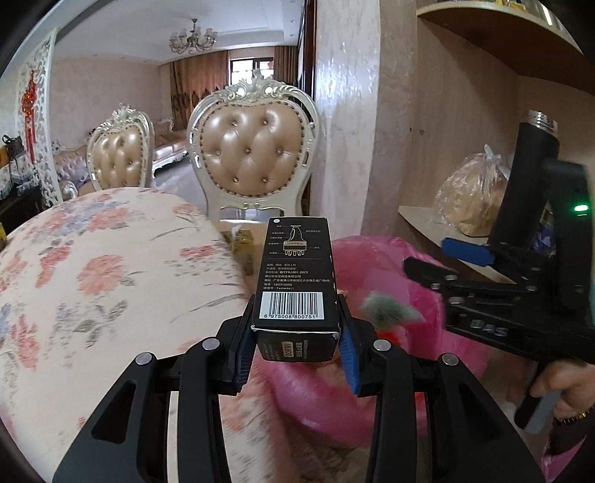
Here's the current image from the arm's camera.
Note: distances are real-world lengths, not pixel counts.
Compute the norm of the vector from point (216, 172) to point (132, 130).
61.6 centimetres
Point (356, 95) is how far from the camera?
40.0 centimetres
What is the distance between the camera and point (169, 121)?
401.3 centimetres
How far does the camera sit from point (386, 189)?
37.6 centimetres
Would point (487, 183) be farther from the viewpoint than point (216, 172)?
no
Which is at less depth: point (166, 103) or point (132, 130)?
point (132, 130)
